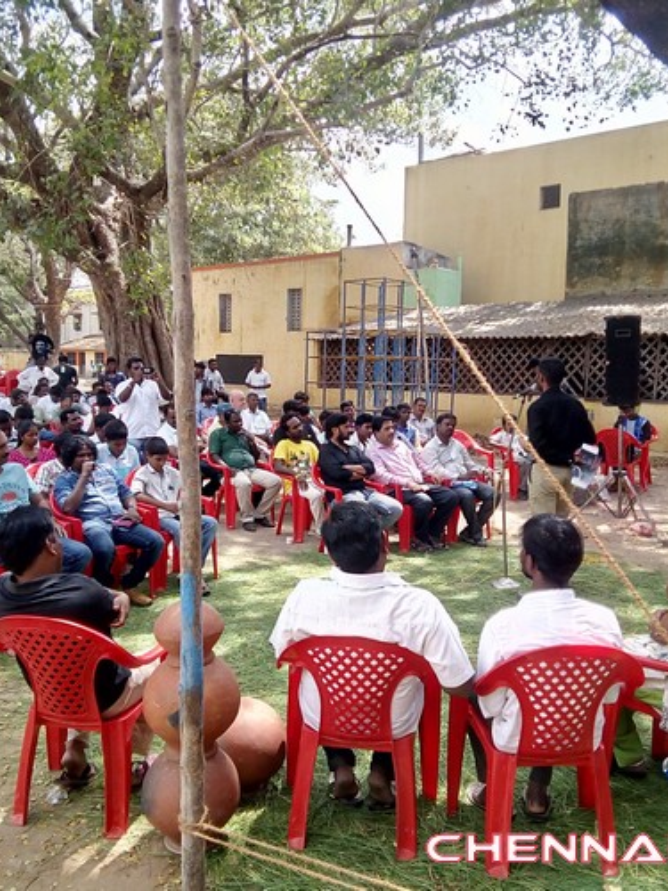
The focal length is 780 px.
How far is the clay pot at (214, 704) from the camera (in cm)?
247.5
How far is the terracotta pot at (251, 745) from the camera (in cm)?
284.6
